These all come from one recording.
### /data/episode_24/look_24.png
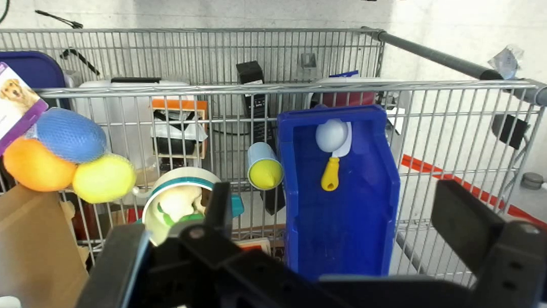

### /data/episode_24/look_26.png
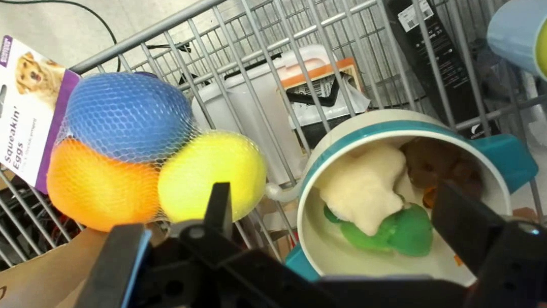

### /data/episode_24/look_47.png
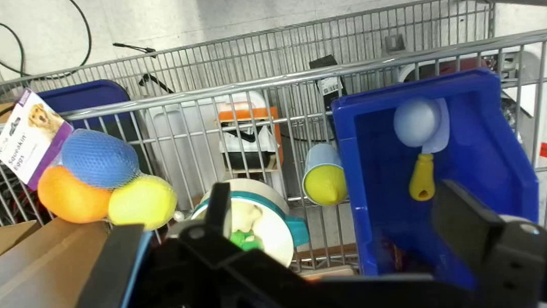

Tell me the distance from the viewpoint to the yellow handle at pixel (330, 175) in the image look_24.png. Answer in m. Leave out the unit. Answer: 0.563
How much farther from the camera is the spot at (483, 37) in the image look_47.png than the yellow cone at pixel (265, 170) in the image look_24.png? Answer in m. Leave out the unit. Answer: 0.516
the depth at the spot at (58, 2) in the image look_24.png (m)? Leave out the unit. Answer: 1.050
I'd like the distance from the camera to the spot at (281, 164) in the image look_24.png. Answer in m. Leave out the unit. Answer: 0.489
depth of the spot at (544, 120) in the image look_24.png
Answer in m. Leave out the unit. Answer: 1.524
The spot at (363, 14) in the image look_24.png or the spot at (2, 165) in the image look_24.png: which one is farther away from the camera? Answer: spot at (363, 14) in the image look_24.png
